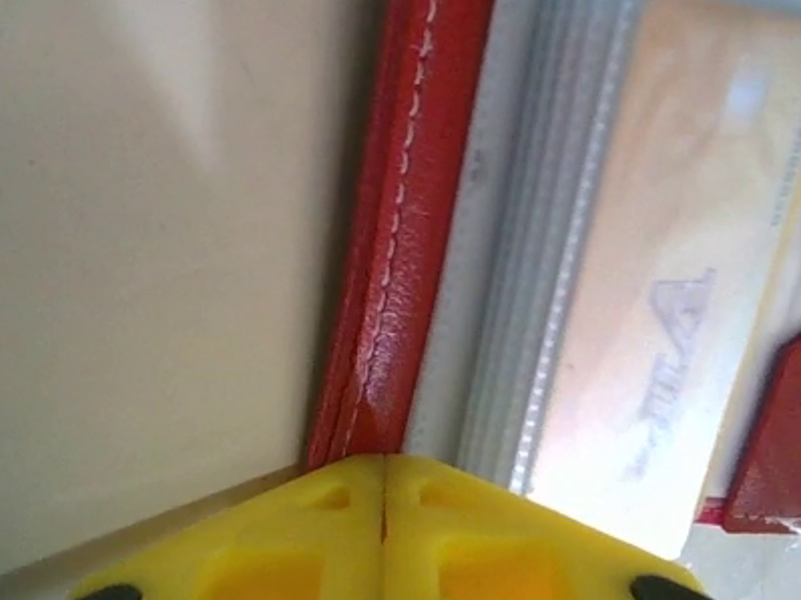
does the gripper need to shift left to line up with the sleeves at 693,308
no
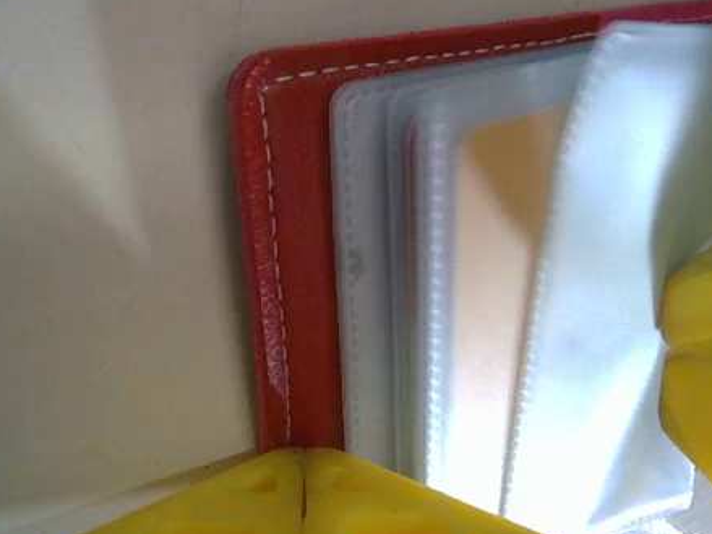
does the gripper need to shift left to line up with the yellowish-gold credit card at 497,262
no
